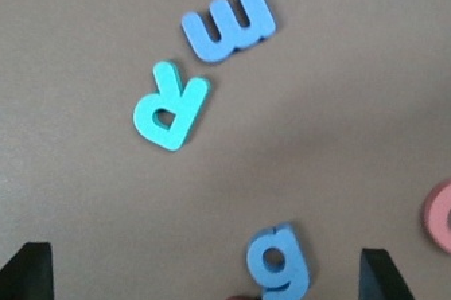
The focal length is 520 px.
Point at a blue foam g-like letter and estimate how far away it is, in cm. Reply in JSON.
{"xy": [284, 281], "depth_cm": 22.7}
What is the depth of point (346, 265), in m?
0.233
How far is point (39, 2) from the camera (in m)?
0.235
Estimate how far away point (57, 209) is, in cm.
23.8
